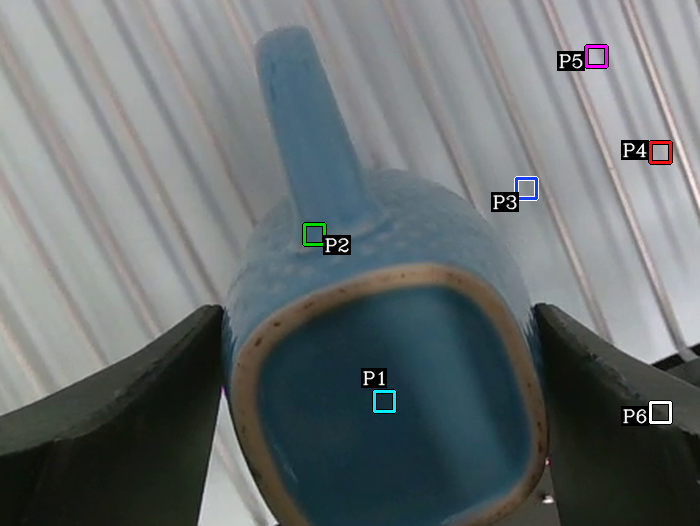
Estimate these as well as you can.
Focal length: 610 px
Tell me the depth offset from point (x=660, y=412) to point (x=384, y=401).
About 0.9 in
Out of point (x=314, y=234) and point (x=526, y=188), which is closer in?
Point (x=314, y=234)
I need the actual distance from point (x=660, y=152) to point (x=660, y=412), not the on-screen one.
About 7.5 in
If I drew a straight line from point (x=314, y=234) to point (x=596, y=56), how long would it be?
About 6.9 in
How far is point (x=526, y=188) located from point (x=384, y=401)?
About 6.4 in
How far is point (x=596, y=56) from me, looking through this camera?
About 9.2 in
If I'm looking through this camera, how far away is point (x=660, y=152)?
About 9.4 in
